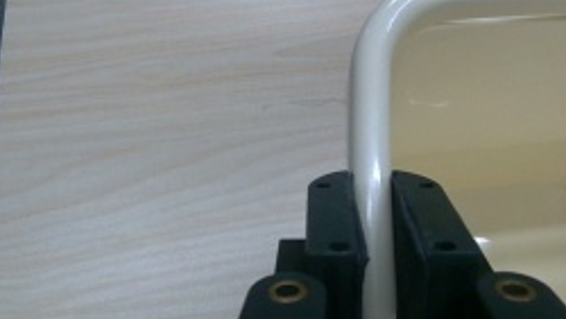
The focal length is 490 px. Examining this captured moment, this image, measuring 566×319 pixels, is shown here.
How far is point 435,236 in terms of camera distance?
7.6 cm

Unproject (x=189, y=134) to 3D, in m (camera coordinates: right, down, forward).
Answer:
(-0.053, -0.014, 0.287)

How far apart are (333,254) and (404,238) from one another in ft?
0.052

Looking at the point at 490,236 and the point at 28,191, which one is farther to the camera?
the point at 28,191

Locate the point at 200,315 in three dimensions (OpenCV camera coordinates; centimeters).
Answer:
(-4.1, 7.8, 24.7)

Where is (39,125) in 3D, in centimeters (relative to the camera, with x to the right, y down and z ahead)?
(-13.7, -1.9, 29.2)

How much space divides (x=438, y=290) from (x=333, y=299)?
1.6 cm

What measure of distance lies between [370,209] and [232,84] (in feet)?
0.710

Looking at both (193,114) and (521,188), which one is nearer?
(521,188)

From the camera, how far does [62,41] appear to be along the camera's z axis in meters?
0.315

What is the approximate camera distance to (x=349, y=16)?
31.6 cm

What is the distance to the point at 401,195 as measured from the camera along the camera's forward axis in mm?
90

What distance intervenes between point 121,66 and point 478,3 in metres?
0.240

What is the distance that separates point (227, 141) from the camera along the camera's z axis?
0.932 ft

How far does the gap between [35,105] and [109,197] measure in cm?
7.6

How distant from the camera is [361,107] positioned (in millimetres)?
103

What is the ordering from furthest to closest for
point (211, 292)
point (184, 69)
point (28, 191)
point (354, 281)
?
point (184, 69) > point (28, 191) > point (211, 292) > point (354, 281)

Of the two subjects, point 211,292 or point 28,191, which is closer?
point 211,292

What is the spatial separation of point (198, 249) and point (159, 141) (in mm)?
68

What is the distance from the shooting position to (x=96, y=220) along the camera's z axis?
26.9cm

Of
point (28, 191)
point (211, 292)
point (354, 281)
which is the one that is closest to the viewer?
point (354, 281)

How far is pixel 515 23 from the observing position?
0.129m

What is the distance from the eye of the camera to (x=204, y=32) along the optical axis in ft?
1.032
